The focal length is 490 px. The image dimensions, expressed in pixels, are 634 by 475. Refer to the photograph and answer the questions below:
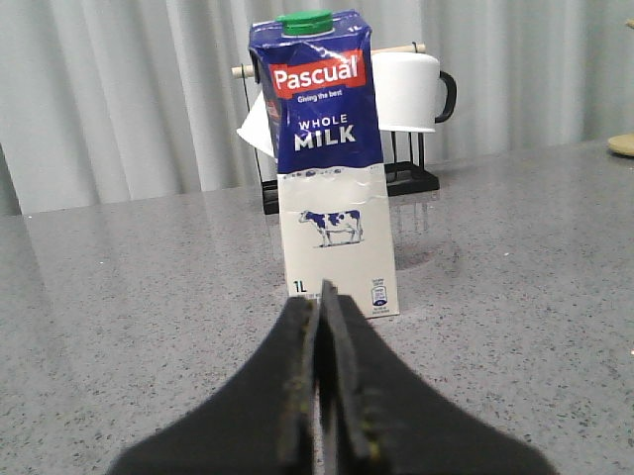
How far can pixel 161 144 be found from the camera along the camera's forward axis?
0.76 metres

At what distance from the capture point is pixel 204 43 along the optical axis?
0.73 metres

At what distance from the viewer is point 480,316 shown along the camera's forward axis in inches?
12.94

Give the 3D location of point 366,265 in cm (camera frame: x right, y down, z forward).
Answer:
(3.2, 3.2, 32.4)

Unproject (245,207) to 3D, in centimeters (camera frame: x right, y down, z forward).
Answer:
(-9.9, -1.4, 66.4)

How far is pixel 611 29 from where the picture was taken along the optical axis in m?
0.76

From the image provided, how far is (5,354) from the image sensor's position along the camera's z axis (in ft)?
1.17

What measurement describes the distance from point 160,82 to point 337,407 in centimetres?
74.0

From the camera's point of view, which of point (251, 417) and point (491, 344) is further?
point (491, 344)

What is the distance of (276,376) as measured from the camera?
0.08 m

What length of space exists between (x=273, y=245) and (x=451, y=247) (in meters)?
0.18

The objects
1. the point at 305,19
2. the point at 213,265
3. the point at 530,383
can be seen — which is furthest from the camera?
the point at 213,265

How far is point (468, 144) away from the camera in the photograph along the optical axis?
792mm

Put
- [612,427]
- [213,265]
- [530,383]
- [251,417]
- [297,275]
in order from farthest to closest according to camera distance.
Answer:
1. [213,265]
2. [297,275]
3. [530,383]
4. [612,427]
5. [251,417]

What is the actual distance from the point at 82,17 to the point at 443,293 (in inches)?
25.09

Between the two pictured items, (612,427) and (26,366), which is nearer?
(612,427)

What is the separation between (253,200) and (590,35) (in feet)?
1.89

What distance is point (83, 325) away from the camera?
385mm

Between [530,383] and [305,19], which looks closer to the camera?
[530,383]

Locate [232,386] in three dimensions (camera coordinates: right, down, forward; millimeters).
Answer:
(-13, 26, 76)

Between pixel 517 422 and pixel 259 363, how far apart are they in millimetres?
199

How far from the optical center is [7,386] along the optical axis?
0.32m

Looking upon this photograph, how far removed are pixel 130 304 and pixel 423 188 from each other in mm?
383
